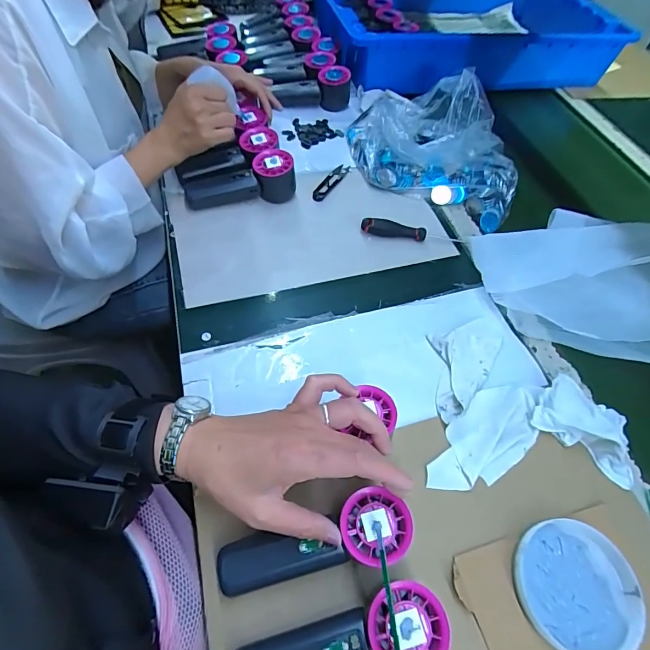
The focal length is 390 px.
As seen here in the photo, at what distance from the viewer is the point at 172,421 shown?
301 mm

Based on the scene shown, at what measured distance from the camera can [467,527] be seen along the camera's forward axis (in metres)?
0.362

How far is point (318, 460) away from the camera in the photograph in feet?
0.883

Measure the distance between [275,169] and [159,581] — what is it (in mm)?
488

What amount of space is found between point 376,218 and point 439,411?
281 mm

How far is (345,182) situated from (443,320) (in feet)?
0.946

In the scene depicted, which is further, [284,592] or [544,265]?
[544,265]

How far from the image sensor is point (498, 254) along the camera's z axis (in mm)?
521

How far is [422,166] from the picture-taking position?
0.613 m

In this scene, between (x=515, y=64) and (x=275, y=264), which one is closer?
(x=275, y=264)

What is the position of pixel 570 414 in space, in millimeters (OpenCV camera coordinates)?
(251, 92, 399)

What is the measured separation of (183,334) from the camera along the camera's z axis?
44.9 centimetres

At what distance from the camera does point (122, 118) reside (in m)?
0.517

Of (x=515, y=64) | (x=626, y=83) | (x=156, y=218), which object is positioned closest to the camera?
(x=156, y=218)

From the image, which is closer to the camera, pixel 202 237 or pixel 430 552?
pixel 430 552

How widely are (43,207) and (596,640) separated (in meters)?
0.656

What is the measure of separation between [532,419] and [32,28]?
0.618 m

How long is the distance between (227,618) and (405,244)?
0.468 meters

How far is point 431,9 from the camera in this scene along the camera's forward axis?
972 mm

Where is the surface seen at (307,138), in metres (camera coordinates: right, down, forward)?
(-0.030, -0.323, 0.674)

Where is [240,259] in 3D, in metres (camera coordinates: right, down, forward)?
(-0.112, -0.087, 0.517)

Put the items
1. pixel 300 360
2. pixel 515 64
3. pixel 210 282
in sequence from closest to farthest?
pixel 300 360 → pixel 210 282 → pixel 515 64

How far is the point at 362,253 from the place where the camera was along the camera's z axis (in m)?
0.539
